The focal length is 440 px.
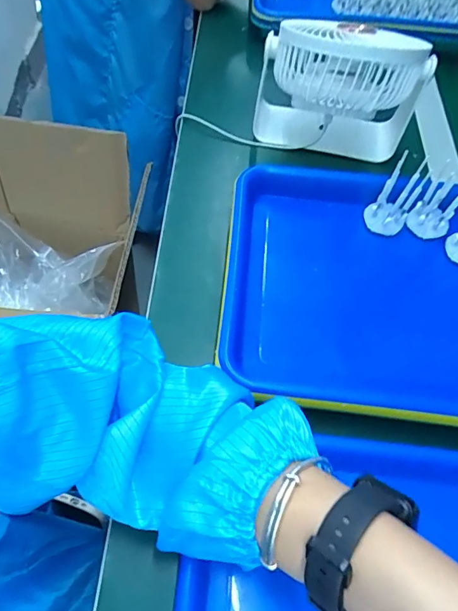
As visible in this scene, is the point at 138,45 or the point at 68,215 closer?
the point at 68,215

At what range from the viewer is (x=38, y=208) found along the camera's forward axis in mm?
731

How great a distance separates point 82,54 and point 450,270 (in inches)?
36.74

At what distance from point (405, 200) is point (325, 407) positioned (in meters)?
0.225

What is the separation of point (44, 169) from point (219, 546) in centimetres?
63.9

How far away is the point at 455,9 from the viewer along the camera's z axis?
0.669 metres

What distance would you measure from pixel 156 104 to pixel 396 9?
494 millimetres

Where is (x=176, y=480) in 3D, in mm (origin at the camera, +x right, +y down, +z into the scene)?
(-30, 98, 237)

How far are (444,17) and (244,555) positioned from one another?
0.746 m

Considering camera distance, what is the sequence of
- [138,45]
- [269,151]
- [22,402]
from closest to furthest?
[22,402]
[269,151]
[138,45]

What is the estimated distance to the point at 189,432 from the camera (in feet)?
0.806

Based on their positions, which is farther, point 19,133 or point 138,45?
point 138,45

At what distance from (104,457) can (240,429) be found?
8.3cm

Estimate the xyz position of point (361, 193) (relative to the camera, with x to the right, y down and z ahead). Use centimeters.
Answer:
(13.1, -11.2, 47.1)

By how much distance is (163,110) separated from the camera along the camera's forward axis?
97.9 centimetres

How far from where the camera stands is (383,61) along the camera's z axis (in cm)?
42.9

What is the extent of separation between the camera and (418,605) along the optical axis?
0.538 ft

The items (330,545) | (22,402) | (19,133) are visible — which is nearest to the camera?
(330,545)

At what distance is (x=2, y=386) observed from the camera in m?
0.211

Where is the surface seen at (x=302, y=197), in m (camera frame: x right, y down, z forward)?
(0.072, -0.109, 0.469)

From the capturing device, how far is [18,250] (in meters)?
0.680

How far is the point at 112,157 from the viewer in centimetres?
64.6

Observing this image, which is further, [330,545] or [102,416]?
[102,416]
